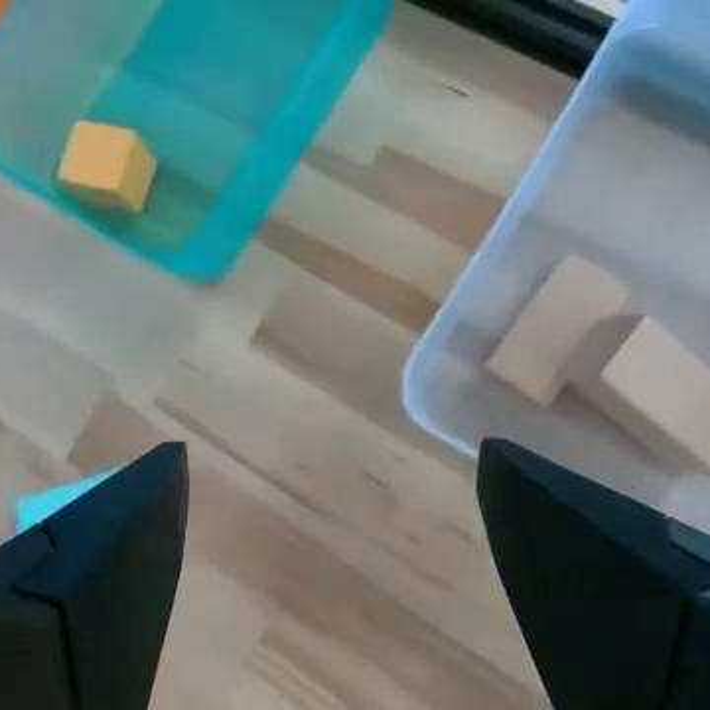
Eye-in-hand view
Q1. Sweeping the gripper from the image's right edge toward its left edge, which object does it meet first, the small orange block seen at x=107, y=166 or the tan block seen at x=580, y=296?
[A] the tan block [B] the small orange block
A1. A

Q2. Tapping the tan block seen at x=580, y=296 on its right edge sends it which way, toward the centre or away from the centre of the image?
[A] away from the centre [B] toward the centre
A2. B

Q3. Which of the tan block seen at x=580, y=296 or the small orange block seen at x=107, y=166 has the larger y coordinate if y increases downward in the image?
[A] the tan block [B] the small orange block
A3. A

